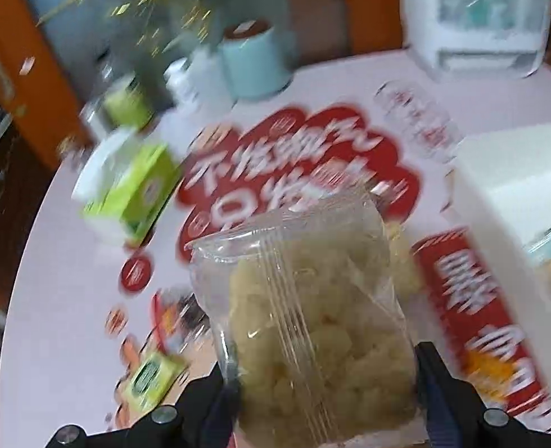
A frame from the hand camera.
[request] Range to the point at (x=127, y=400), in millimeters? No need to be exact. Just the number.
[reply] 327
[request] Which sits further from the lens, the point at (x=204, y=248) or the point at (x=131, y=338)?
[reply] point at (x=131, y=338)
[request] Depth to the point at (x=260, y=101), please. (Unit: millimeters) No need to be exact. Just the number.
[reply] 615
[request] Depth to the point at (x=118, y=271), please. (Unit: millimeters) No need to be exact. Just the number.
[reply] 446
